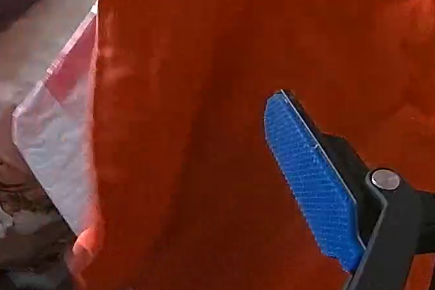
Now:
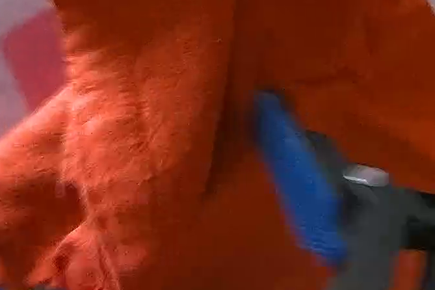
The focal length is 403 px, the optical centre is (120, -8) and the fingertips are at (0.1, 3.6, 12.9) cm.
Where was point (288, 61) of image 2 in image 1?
[353, 105]
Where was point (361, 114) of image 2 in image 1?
[425, 127]
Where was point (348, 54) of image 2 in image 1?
[400, 82]
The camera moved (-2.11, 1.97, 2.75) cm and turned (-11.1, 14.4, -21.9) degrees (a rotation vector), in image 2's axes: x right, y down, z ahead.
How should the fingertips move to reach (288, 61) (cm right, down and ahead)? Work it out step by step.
Same point in image 1: (353, 105)
Lens distortion: too large to triangulate
Estimated depth ~ 12.3 cm
Right of the camera ~ 5.5 cm
Down from the camera ~ 2.3 cm
From the fingertips = (right, down, depth) - fingertips = (5.5, 2.3, 12.3) - (0.1, 3.6, 12.9) = (5.4, -1.3, -0.6) cm
Is that point where the fingertips would close? no
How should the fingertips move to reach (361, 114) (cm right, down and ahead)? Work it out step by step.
Same point in image 1: (425, 127)
Lens distortion: too large to triangulate
Estimated depth ~ 11.4 cm
Right of the camera ~ 8.1 cm
Down from the camera ~ 4.1 cm
From the fingertips = (right, down, depth) - fingertips = (8.1, 4.1, 11.4) - (0.1, 3.6, 12.9) = (8.0, 0.5, -1.5) cm
Is that point where the fingertips would close? no
